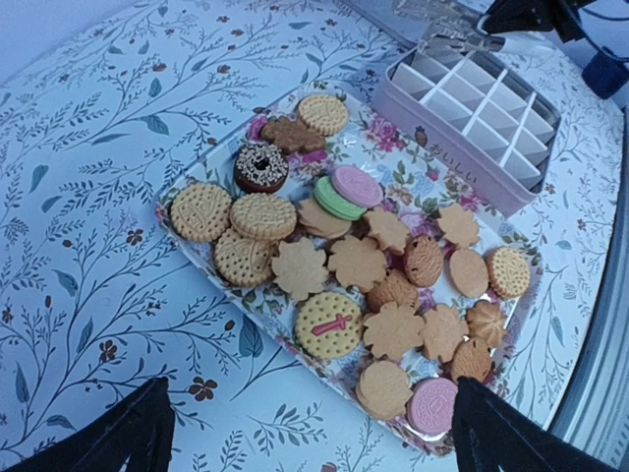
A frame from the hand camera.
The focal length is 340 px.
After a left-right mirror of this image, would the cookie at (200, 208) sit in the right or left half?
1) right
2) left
1
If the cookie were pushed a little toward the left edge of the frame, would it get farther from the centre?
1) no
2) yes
2
